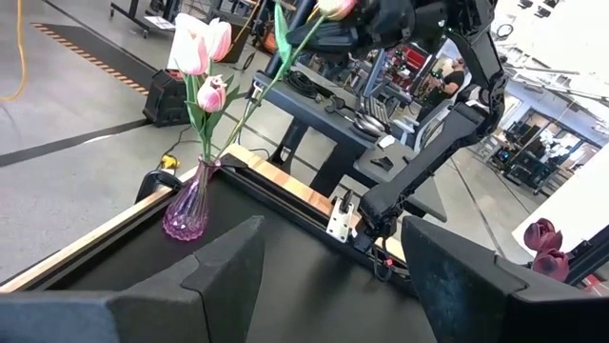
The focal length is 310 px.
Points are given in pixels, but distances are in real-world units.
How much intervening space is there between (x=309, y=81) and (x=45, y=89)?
1.979 metres

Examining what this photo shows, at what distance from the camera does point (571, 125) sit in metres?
4.386

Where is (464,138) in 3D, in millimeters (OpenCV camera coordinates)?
(299, -68, 583)

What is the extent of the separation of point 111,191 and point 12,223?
0.416 m

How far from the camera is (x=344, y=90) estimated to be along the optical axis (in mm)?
1289

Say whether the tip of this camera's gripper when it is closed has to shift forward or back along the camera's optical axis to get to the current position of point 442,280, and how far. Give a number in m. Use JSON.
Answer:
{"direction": "back", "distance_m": 0.030}

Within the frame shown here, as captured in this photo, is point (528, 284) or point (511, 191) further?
point (511, 191)

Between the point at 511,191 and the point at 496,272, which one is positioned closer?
the point at 496,272

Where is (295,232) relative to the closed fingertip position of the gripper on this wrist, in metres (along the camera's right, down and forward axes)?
(-0.036, 0.105, 0.559)

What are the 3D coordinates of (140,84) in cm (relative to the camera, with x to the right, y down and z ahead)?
(-145.3, -78.4, 266.2)

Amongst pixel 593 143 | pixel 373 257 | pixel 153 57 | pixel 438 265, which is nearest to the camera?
pixel 438 265

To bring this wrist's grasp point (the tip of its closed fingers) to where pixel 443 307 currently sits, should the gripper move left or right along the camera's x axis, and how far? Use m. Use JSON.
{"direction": "right", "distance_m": 0.025}

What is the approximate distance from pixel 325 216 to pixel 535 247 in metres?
0.438

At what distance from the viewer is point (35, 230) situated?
1254 mm

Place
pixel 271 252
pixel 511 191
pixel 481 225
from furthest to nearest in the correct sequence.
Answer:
pixel 511 191, pixel 481 225, pixel 271 252

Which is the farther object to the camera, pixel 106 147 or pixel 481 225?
pixel 481 225

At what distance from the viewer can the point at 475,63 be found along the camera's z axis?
1.541 feet

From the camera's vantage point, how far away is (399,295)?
2.170 feet

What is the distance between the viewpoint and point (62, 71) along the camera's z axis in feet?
7.397

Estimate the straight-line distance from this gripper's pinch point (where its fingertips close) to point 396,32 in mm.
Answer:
335

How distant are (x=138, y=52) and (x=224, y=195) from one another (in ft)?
10.605

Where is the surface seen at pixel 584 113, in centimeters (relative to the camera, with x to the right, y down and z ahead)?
(388.2, -84.9, 426.8)

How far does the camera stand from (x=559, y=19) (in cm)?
390.1

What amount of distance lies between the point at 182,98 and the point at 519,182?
522.7 cm

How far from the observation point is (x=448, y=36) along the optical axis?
430 mm

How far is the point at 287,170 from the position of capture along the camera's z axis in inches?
101.09

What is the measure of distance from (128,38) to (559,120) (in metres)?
5.768
